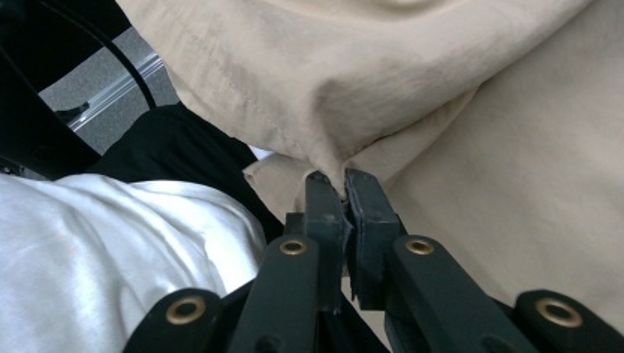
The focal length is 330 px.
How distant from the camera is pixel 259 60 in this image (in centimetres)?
11.4

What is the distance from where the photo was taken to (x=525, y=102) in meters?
0.15

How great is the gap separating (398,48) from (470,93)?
0.135 feet

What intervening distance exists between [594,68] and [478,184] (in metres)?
0.07

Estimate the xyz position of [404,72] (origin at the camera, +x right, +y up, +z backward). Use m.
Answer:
(0.031, 0.034, -0.107)

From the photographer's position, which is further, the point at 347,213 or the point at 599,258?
the point at 599,258

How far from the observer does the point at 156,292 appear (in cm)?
20.8

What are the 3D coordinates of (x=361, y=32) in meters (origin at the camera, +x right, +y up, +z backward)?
(0.020, 0.058, -0.130)

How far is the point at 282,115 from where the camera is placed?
0.356 ft

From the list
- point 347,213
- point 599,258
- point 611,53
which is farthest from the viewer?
point 611,53

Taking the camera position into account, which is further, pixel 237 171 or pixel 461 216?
pixel 237 171

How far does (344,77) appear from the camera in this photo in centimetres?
10.4

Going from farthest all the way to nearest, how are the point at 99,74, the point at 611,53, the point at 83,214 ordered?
the point at 99,74, the point at 83,214, the point at 611,53

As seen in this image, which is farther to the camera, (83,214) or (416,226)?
(83,214)

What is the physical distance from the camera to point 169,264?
0.22m

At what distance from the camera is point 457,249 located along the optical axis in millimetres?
135

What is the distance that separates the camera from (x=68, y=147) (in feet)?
1.24

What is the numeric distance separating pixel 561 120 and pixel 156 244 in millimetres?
248

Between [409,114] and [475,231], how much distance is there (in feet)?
0.20

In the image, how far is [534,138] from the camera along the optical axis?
0.14 meters

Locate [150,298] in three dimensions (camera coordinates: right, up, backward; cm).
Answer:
(-10.2, -7.7, -20.4)

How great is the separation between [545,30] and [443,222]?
83mm
